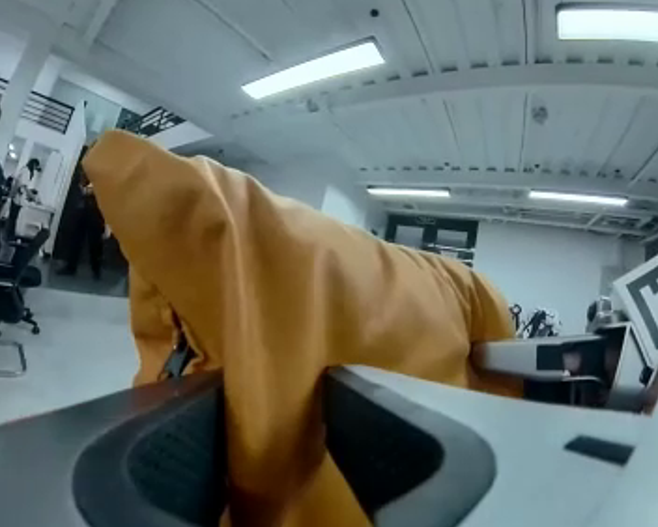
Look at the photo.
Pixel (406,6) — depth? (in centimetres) It's roughly 138.1 cm from the lens.
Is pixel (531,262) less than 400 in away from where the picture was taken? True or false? True.
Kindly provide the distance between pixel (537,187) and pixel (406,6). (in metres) I'd say 2.911 m.
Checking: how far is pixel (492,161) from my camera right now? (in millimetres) 3247 mm.
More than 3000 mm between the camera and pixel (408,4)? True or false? False.
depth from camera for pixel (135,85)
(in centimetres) Somewhere near 218.3 cm.
